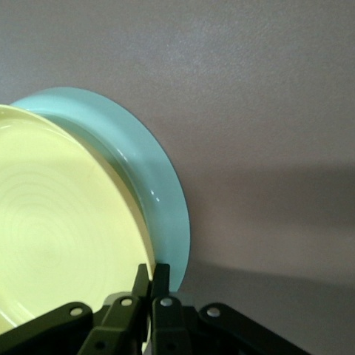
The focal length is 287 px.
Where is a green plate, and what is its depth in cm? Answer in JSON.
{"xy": [158, 184], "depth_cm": 16.8}
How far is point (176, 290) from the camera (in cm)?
18.0
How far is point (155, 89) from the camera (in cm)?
16.5
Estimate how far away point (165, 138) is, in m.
0.17
